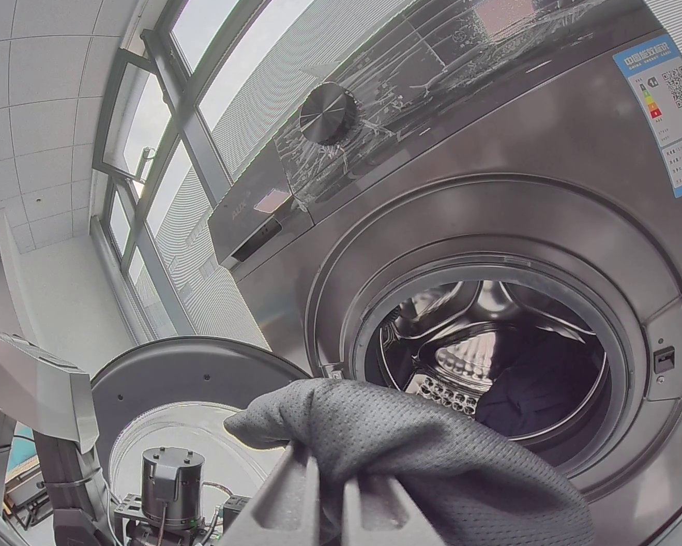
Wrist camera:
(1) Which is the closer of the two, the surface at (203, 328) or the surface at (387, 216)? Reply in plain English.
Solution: The surface at (387, 216) is the nearer one.
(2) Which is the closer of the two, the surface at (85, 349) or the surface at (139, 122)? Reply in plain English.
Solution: The surface at (139, 122) is the nearer one.
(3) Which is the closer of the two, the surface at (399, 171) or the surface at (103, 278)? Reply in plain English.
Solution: The surface at (399, 171) is the nearer one.
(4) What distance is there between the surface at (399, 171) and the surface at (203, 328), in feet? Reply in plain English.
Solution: Looks like 7.9 ft.
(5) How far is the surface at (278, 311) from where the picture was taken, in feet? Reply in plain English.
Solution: 1.3 ft or so.
